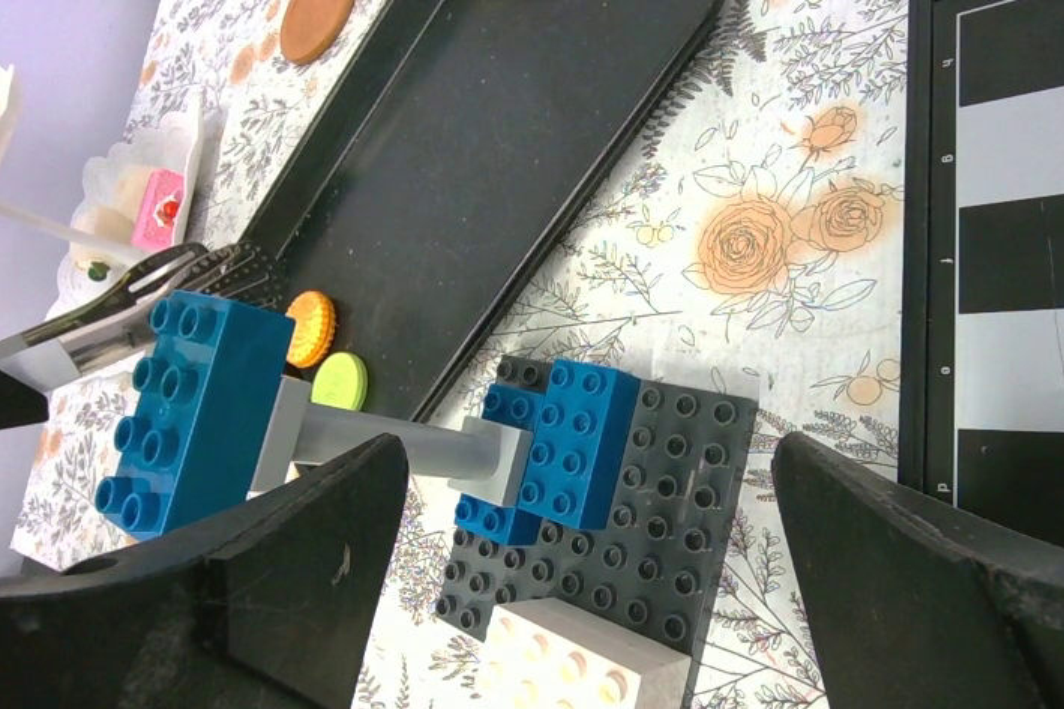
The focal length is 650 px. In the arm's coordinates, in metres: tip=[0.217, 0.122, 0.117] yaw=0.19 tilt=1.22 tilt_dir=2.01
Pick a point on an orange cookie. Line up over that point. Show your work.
Orange cookie: pixel (309, 308)
Spot straight below the gripper: (763, 483)
Offset right in the image ≈ -0.278 m
Offset up in the image ≈ 0.123 m
Image right, in the arm's axes = (cos(yaw), sin(yaw)) = (cos(0.19), sin(0.19)) = (0.982, 0.189)
Image up, in the arm's axes = (-sin(yaw), cos(yaw)) = (-0.189, 0.982)
Move = offset right × image right + offset up × image up = -0.278 × (0.982, 0.189) + 0.123 × (-0.189, 0.982) = (-0.296, 0.068) m
Goal = tip + move = (0.217, 0.122) + (-0.296, 0.068) = (-0.079, 0.190) m
Distance to move = √((-0.296)² + 0.068²) = 0.304 m
Lined up before the move (within 0.02 m)? 0.304 ≥ 0.02, so no
